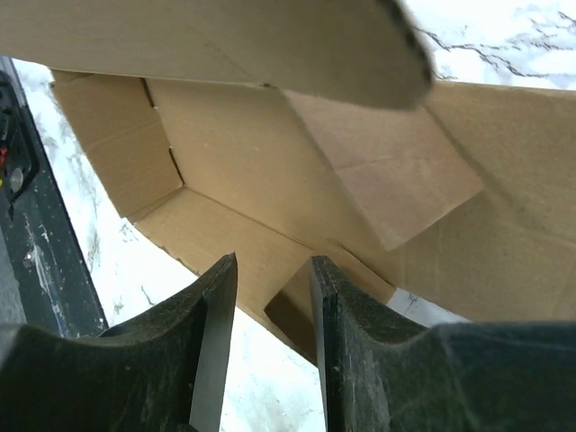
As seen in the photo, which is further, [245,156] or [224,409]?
[224,409]

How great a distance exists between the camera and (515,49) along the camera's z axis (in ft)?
0.569

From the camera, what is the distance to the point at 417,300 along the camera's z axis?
18.9 cm

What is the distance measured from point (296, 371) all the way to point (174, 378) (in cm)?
17.3

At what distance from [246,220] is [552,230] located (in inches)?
6.00

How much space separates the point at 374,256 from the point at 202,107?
12.0 centimetres

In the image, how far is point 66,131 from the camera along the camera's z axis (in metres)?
0.398

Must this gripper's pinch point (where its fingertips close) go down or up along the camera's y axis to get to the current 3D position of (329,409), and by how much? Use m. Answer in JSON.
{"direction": "down", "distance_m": 0.033}

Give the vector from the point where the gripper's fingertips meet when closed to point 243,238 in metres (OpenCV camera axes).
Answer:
(-0.020, -0.006, 0.056)

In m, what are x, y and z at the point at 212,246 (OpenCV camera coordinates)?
(-0.044, 0.016, 0.204)

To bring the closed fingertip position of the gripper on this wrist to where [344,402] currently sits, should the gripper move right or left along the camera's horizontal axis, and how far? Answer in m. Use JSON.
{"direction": "right", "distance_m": 0.018}

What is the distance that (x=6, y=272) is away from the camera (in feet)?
1.455

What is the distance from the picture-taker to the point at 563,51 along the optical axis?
163 mm

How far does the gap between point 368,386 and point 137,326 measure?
0.049 meters

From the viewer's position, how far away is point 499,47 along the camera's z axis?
177 millimetres

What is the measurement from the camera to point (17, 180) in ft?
1.425

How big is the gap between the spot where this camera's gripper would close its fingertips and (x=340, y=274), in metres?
0.039

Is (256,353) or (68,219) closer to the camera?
(256,353)

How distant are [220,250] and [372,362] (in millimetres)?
160

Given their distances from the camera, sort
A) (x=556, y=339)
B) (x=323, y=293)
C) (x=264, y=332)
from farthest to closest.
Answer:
(x=264, y=332) → (x=323, y=293) → (x=556, y=339)

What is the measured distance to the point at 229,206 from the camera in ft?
0.746

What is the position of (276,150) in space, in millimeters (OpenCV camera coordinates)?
(-6, -32, 170)

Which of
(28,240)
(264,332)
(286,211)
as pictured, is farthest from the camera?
(28,240)

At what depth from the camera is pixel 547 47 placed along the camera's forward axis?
166mm

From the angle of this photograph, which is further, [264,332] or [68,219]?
[68,219]

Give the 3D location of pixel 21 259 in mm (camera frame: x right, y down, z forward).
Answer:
(-325, 51, 424)

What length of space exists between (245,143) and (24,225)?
391 mm
